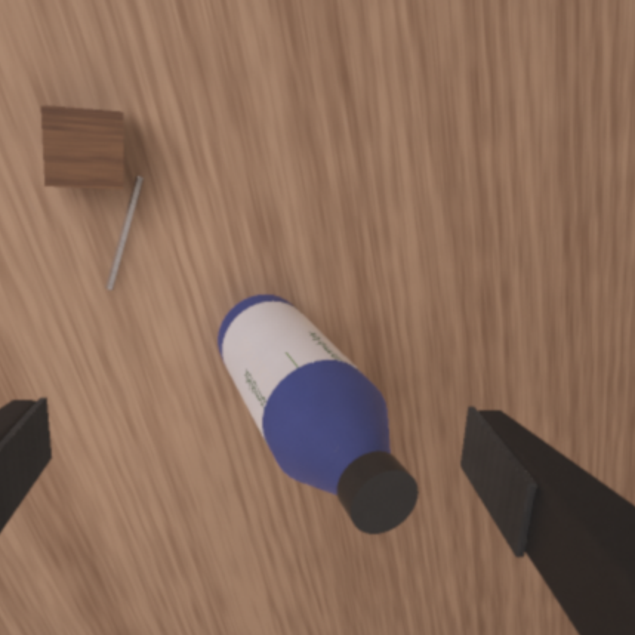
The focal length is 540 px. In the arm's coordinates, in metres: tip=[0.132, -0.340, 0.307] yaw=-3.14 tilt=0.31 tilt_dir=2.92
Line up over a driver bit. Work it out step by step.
Driver bit: at (125, 233)
Going straight down, the gripper lands at: (144, 213)
Gap right in the image: about -0.012 m
Gap up in the image: about -0.011 m
Image right, in the arm's axes = (cos(yaw), sin(yaw)) = (cos(-3.14), sin(-3.14)) = (-1.000, -0.002)
Image up, in the arm's axes = (-sin(yaw), cos(yaw)) = (0.002, -1.000)
Move = gap right * image right + gap up * image up = -0.012 * (-1.000, -0.002) + (-0.011) * (0.002, -1.000) = (0.012, 0.011) m
Goal = tip + move = (0.132, -0.340) + (0.012, 0.011) = (0.144, -0.329) m
Length of the move = sqrt(0.012^2 + 0.011^2) = 0.016 m
Lined up before moving (within 0.02 m)? 0.016 < 0.02, so yes
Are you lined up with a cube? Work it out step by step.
Cube: at (82, 147)
Going straight down, the gripper lands at: (144, 213)
Gap right in the image: about -0.032 m
Gap up in the image: about 0.039 m
Image right, in the arm's axes = (cos(yaw), sin(yaw)) = (cos(-3.14), sin(-3.14)) = (-1.000, -0.002)
Image up, in the arm's axes = (-sin(yaw), cos(yaw)) = (0.002, -1.000)
Move = gap right * image right + gap up * image up = -0.032 * (-1.000, -0.002) + 0.039 * (0.002, -1.000) = (0.032, -0.039) m
Goal = tip + move = (0.132, -0.340) + (0.032, -0.039) = (0.164, -0.379) m
Length of the move = sqrt(0.032^2 + (-0.039)^2) = 0.050 m
Lined up (within 0.02 m)? 0.050 >= 0.02, so no
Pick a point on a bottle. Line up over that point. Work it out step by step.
Bottle: at (316, 410)
Going straight down, the gripper lands at: (144, 213)
Gap right in the image: about 0.059 m
Gap up in the image: about -0.066 m
Image right, in the arm's axes = (cos(yaw), sin(yaw)) = (cos(-3.14), sin(-3.14)) = (-1.000, -0.002)
Image up, in the arm's axes = (-sin(yaw), cos(yaw)) = (0.002, -1.000)
Move = gap right * image right + gap up * image up = 0.059 * (-1.000, -0.002) + (-0.066) * (0.002, -1.000) = (-0.059, 0.066) m
Goal = tip + move = (0.132, -0.340) + (-0.059, 0.066) = (0.073, -0.274) m
Length of the move = sqrt((-0.059)^2 + 0.066^2) = 0.089 m
Lined up before moving (within 0.02 m)? 0.089 >= 0.02, so no
